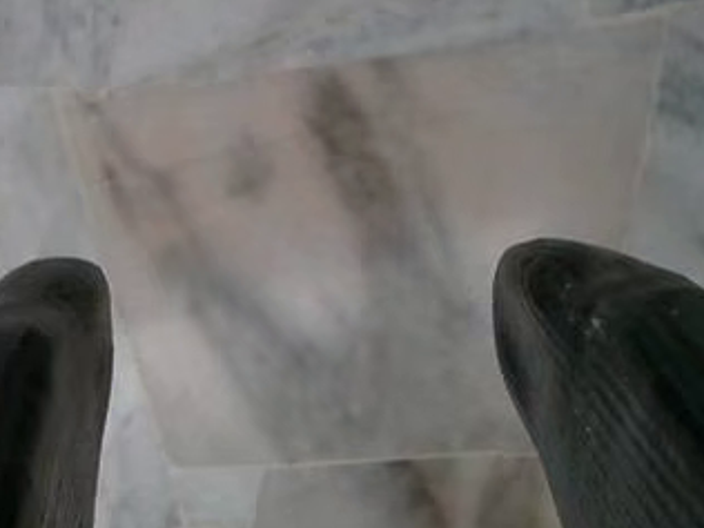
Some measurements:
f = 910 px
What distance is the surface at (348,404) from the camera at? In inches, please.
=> roughly 26.9 in
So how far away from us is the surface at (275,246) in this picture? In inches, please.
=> roughly 27.9 in
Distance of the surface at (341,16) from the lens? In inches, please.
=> roughly 29.2 in
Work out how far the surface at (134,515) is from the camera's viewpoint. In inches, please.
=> roughly 26.8 in
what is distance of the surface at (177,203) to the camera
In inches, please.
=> roughly 28.5 in
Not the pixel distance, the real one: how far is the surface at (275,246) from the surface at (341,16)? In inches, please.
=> roughly 7.8 in
